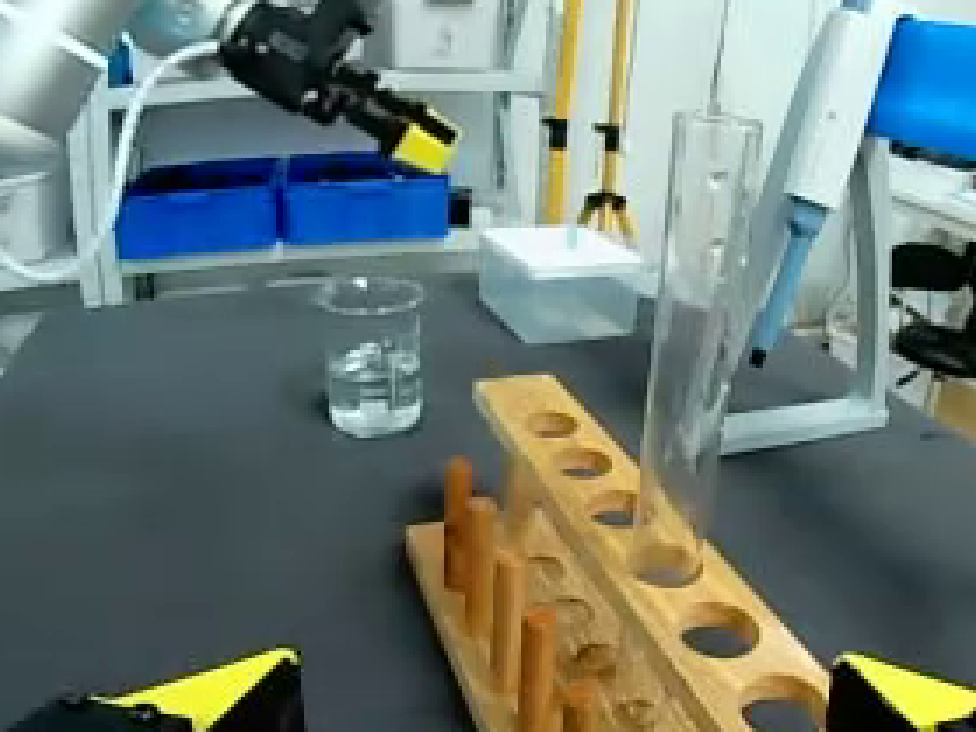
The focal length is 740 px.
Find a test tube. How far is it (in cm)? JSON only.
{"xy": [701, 330], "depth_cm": 17.6}
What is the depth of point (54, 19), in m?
0.323
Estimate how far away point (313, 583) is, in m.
0.312
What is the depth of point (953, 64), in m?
0.286
